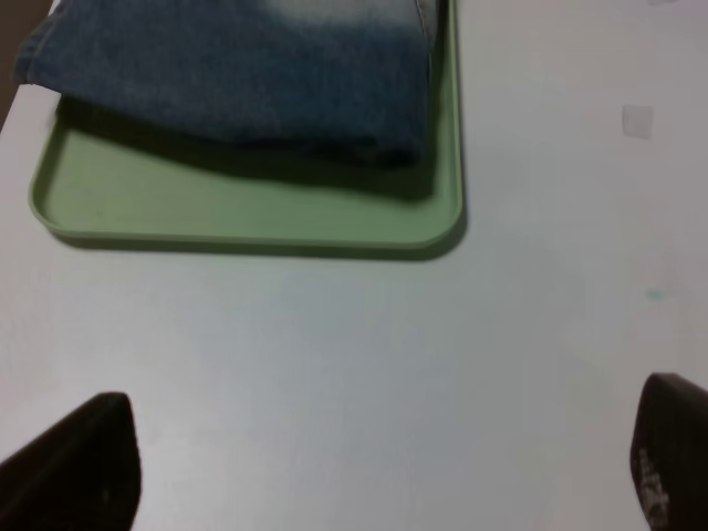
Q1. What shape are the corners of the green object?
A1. The corners are rounded.

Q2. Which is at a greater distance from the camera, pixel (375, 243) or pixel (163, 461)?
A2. pixel (375, 243)

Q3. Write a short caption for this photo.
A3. Folded denim in a green tray

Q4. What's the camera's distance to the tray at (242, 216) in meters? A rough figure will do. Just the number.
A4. 0.36

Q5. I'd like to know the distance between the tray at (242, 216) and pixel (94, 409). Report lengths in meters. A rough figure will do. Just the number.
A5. 0.26

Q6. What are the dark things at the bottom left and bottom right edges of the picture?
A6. Probably the gripper's fingers

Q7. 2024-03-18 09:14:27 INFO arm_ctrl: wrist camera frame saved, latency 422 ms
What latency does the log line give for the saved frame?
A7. 422 ms

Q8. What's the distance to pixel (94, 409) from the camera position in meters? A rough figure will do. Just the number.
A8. 0.10

